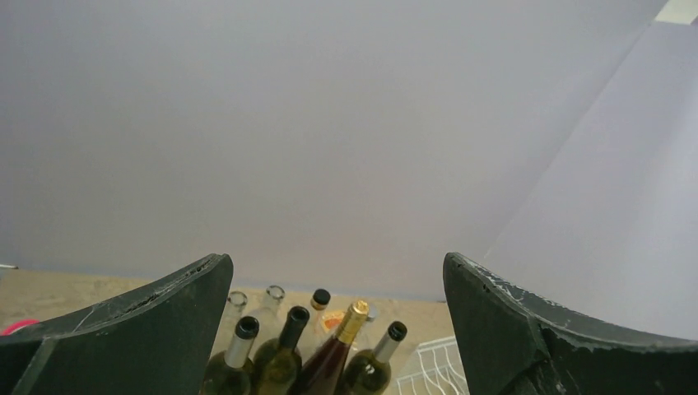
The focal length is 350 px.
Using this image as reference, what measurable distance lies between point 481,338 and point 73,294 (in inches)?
32.90

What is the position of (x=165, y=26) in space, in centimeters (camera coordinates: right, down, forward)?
(-29.2, -26.9, 54.0)

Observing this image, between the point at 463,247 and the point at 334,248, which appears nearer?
the point at 334,248

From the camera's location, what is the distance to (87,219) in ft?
2.21

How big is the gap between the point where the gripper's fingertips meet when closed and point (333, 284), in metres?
0.85

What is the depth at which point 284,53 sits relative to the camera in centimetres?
60.8

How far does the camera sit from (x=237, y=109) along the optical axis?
0.64 meters

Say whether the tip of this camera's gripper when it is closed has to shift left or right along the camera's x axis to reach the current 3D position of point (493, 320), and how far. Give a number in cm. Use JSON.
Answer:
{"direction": "right", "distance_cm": 4.5}

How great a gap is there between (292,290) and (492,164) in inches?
23.93

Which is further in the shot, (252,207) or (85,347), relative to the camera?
(252,207)

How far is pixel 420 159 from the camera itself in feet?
2.68

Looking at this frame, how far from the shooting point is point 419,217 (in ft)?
3.02

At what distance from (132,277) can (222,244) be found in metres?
0.21

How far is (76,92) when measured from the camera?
0.56 meters

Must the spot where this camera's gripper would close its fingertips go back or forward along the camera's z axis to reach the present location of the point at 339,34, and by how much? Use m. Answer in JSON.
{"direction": "forward", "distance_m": 0.468}

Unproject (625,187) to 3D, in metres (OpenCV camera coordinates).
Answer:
(0.606, -0.031, 0.782)

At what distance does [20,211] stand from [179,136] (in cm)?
31.8

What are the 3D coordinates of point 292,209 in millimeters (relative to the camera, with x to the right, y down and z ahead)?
(-138, 19, 793)

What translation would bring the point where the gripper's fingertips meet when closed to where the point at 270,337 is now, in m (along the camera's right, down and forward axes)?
(-0.123, 0.188, 0.401)

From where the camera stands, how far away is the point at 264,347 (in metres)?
0.52

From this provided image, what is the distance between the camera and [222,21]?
0.56 meters

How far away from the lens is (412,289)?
3.552 feet

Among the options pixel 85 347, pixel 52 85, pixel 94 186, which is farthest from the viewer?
pixel 94 186

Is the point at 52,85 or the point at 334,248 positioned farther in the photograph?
the point at 334,248

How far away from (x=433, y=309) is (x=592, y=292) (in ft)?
1.43

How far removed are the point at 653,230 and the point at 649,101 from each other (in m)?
0.28

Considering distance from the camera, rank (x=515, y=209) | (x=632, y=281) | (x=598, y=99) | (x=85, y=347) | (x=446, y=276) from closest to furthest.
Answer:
(x=85, y=347) → (x=446, y=276) → (x=632, y=281) → (x=598, y=99) → (x=515, y=209)
